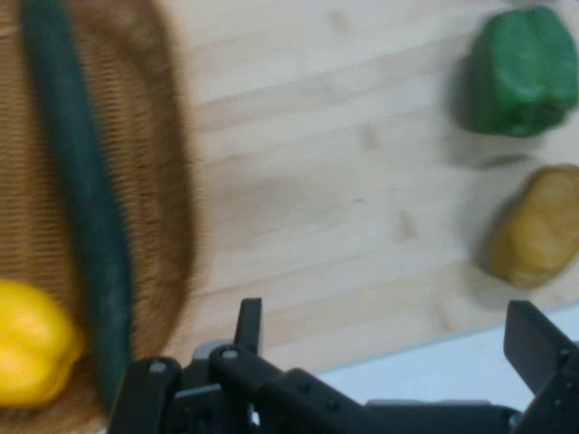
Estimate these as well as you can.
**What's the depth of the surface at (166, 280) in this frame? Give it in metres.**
about 0.370 m

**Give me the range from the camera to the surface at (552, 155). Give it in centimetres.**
about 41.0 cm

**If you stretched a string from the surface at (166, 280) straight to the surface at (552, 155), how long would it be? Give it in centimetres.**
about 29.5 cm

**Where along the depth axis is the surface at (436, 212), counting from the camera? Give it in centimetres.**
about 40.1 cm

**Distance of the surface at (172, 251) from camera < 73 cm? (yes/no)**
yes

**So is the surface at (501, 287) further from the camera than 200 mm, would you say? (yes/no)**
yes

